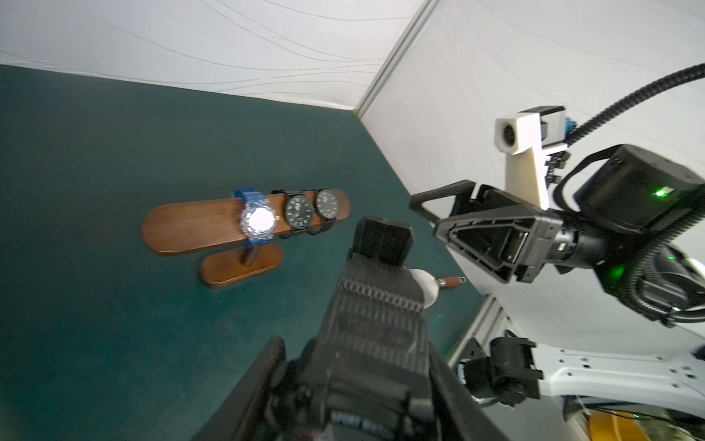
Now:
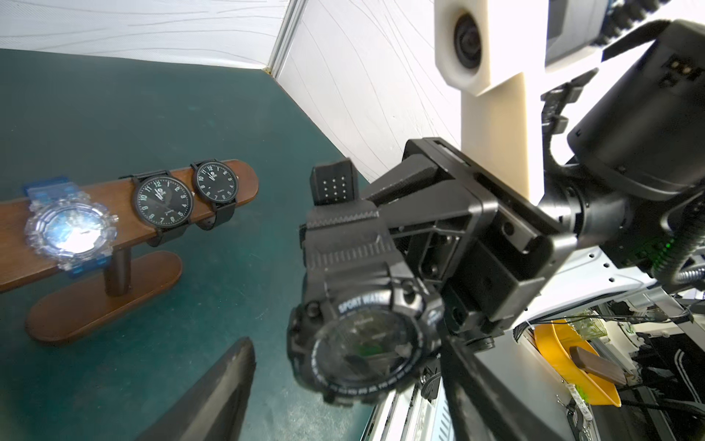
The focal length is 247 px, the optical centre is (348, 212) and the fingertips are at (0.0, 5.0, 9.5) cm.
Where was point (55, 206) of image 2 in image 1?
[255, 205]
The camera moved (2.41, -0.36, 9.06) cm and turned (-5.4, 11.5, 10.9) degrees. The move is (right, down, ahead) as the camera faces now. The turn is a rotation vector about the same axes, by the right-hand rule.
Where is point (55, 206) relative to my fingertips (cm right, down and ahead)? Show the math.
In image 1: (255, 205)
Lens distortion: small
Without the rotation = (255, 205) rotated by (5.4, -11.5, -10.9) degrees = (191, 204)
Shift in x = 191 - 55 = 136 px
Pixels from centre = 191 - 348 = -157 px
Depth = (focal length * move right - pixels from centre * move ahead) / shift = (247 * 2.41 - (-157) * 9.06) / 136 = (595.27 - (-1422.42)) / 136 = 2017.69 / 136 = 14.8 cm
Right of the camera = (x - centre x) * depth / focal length = (55 - 348) * 14.8 / 247 = -17.6 cm
Down from the camera = (y - centre y) * depth / focal length = (206 - 212) * 14.8 / 247 = -0.4 cm
Offset = (right, down, depth) - fingertips = (-17.6, -0.4, 14.8) - (0.0, 5.0, 9.5) = (-17.6, -5.4, 5.3) cm
If I closed now, would that point be between the fingertips? no
